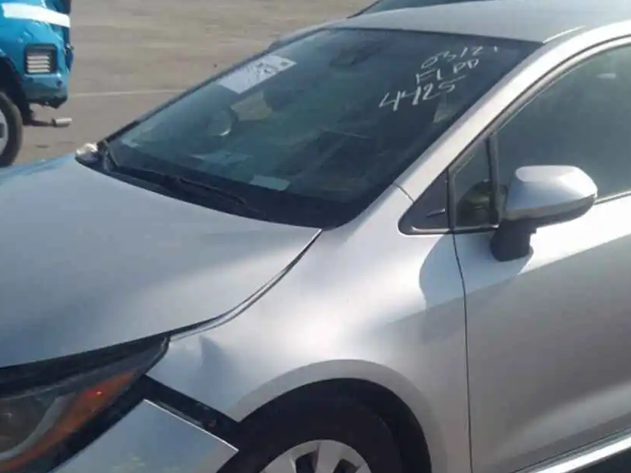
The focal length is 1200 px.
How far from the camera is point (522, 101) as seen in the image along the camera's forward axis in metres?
3.69

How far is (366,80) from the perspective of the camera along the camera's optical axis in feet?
13.2

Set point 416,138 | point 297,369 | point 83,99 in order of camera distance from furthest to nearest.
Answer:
point 83,99, point 416,138, point 297,369

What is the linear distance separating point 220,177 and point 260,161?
0.47 ft

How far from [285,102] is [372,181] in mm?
760

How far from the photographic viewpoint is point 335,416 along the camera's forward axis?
122 inches

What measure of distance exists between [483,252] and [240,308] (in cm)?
81

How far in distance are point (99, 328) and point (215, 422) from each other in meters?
0.36

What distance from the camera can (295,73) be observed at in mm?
4293

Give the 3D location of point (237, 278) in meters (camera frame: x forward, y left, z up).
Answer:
(3.08, 0.20, -0.11)

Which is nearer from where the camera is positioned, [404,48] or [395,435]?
[395,435]

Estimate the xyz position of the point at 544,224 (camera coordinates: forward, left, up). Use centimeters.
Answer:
(354, -68, 3)

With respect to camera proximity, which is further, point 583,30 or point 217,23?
point 217,23

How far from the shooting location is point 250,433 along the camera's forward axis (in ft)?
9.59

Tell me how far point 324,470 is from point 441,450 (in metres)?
0.41

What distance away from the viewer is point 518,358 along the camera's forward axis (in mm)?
3476

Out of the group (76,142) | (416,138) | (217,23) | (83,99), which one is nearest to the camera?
(416,138)

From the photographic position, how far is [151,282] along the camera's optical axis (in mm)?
3035

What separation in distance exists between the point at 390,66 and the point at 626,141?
0.81 metres

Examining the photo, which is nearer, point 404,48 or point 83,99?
point 404,48

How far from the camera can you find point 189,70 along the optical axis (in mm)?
15833

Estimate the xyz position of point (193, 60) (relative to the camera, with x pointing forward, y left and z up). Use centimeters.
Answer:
(1730, 173, 249)

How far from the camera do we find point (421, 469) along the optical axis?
3363 mm
